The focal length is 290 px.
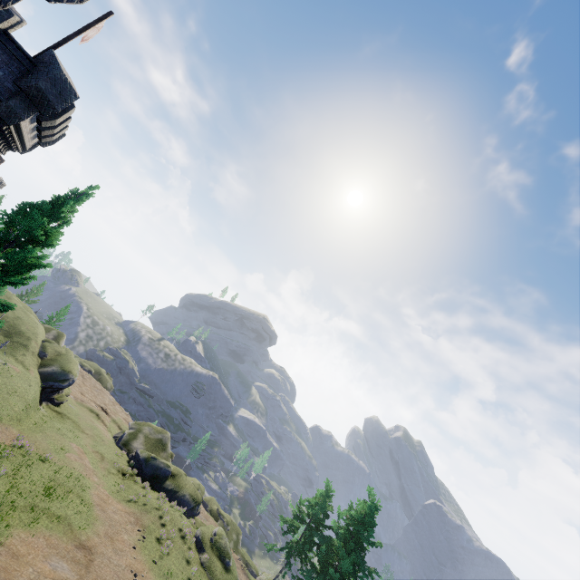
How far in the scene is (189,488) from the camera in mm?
34656

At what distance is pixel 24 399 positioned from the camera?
29.7 m

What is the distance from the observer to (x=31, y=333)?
4309 cm

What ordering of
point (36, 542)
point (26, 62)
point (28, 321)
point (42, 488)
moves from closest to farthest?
1. point (26, 62)
2. point (36, 542)
3. point (42, 488)
4. point (28, 321)

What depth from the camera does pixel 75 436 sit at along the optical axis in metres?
33.3

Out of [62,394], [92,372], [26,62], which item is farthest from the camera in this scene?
[92,372]

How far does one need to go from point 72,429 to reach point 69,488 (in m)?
16.0

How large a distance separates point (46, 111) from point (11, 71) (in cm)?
155

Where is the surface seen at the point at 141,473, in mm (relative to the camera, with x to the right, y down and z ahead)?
(-18426, 22821, 36062)

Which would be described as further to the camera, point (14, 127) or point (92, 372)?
point (92, 372)

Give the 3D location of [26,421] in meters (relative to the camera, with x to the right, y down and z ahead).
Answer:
(-25.83, 12.94, 28.45)

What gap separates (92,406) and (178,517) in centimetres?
3352

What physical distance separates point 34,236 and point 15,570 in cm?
1668

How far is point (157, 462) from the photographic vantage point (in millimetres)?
36750

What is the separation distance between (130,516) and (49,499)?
8.13 meters

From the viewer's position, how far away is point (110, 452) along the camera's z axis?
121 ft

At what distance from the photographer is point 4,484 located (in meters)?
18.8

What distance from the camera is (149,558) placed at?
22188 mm

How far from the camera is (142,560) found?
2155cm

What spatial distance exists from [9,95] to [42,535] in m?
23.9

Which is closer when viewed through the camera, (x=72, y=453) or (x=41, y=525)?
(x=41, y=525)

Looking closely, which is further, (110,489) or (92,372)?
(92,372)

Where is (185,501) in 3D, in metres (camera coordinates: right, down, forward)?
(-11.84, 23.94, 32.81)
